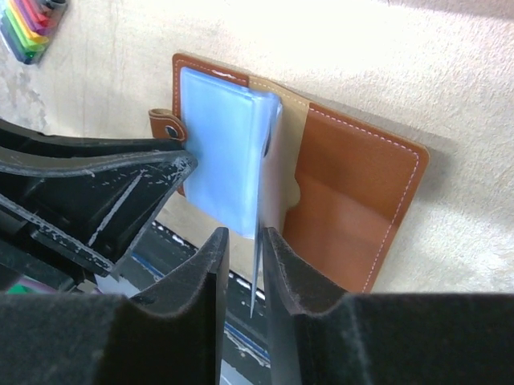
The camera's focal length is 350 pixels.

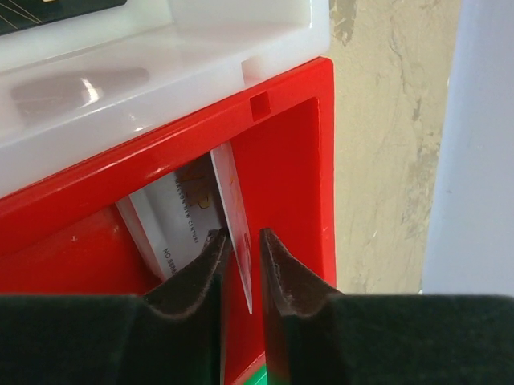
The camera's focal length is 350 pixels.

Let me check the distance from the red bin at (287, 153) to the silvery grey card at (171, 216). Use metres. Roughly 0.061 meters in a straight line.
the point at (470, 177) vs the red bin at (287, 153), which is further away The point at (470, 177) is farther.
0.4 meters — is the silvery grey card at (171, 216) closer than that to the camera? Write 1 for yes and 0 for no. 1
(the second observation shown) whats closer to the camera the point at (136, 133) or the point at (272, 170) the point at (136, 133)
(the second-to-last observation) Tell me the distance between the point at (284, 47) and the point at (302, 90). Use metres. Best guess: 0.022 meters.
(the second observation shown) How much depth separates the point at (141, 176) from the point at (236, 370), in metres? The point at (236, 370) is farther by 0.065 meters.
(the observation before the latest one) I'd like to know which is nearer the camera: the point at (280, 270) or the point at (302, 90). Going with the point at (280, 270).
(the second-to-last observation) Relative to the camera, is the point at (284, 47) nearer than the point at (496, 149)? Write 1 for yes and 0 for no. 0
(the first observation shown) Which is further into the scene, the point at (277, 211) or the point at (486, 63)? The more distant is the point at (277, 211).
